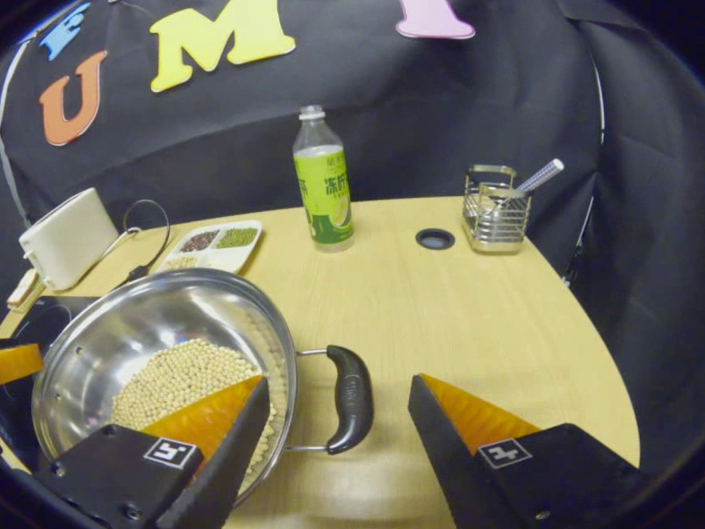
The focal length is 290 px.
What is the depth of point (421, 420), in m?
0.12
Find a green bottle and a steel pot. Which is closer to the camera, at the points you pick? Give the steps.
Green bottle: pixel (322, 180), depth ≈ 32.3 cm
Steel pot: pixel (138, 328), depth ≈ 25.8 cm
Compare the depths: 25.8 < 32.3
Closer: steel pot
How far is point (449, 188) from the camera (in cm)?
60.5
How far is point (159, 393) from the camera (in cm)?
21.8
